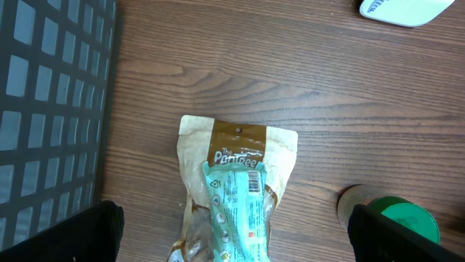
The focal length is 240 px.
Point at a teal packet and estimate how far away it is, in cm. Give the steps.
Location: (235, 180)
Edge pixels: (210, 213), (263, 211)
Span in the image = √((263 − 210)² + (213 − 211)²) = 53 px
Physical span ≈ 6.0 cm
Distance from the camera = focal length × physical span ÷ span in the image = 240 × 6.0 ÷ 53 = 27.2 cm
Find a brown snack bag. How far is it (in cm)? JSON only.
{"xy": [219, 142], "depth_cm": 29.2}
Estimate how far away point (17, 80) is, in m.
0.153
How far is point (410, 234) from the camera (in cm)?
6.8
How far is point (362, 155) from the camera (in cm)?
31.2
